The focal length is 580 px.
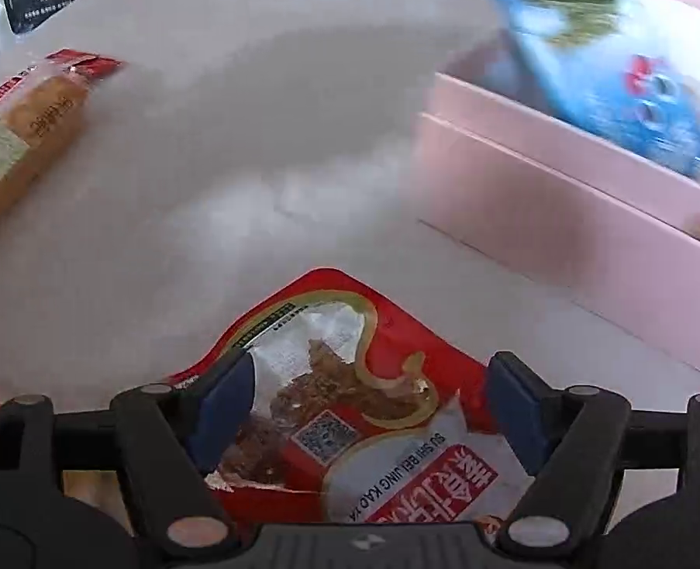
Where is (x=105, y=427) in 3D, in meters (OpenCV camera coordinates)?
(-0.039, 0.023, 0.085)

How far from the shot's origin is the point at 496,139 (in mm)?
176

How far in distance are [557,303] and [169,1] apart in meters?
0.344

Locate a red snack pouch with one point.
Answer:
(352,363)

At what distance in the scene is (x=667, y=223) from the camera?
15.0 centimetres

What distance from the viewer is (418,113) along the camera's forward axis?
0.271 m

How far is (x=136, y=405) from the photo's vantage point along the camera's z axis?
9.0 cm

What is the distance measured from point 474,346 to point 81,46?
323mm

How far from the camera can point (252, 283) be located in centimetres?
20.7

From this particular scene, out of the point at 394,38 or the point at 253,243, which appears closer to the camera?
the point at 253,243

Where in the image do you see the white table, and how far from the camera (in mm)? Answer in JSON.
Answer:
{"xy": [222, 107], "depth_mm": 278}

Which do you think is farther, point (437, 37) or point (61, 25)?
point (61, 25)

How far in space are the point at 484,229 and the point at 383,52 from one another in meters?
0.158

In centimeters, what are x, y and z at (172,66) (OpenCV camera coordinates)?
(-10.5, -12.5, 30.9)

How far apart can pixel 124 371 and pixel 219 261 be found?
0.184ft

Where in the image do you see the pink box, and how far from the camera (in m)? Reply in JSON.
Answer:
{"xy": [631, 237], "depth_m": 0.160}

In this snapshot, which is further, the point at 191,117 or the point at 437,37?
the point at 437,37

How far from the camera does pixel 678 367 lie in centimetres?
17.5

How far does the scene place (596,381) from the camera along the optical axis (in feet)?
0.576

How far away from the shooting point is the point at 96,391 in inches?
6.99
